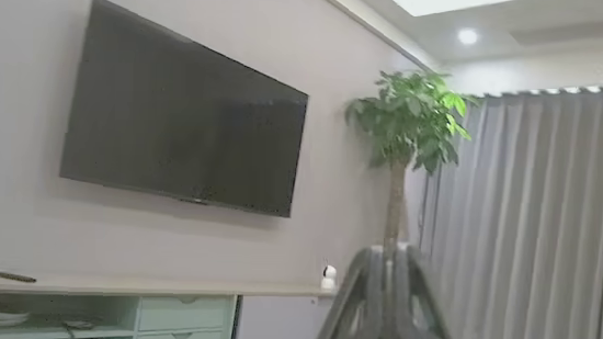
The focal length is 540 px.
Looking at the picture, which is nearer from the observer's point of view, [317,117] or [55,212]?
[55,212]

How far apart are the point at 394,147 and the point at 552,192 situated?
45.67 inches

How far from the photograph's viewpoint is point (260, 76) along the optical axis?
114.14 inches

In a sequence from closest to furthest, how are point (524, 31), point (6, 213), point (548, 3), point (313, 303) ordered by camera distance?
point (6, 213), point (313, 303), point (548, 3), point (524, 31)

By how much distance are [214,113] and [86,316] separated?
3.527 feet

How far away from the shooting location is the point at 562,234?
11.244 ft

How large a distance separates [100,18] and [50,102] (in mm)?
383

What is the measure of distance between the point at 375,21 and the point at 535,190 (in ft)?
5.237

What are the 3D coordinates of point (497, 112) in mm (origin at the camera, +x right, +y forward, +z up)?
(1467, 3962, 434)

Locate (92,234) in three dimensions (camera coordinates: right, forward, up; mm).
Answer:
(-852, 2369, -274)

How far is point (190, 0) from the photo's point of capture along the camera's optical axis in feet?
8.937

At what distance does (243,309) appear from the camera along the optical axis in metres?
2.451

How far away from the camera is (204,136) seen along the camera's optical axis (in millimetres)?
2649

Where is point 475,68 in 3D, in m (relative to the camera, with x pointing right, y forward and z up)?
(1.345, 4.137, 0.785)

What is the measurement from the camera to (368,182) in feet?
12.073

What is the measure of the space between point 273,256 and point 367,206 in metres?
0.884

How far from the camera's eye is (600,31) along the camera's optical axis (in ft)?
11.119

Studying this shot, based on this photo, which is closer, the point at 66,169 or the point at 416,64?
the point at 66,169

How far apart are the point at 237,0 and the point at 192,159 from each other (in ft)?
2.898

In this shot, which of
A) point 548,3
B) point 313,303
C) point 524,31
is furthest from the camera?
point 524,31

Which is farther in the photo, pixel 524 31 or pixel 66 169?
pixel 524 31

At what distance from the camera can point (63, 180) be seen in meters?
2.297

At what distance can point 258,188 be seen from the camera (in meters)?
2.880
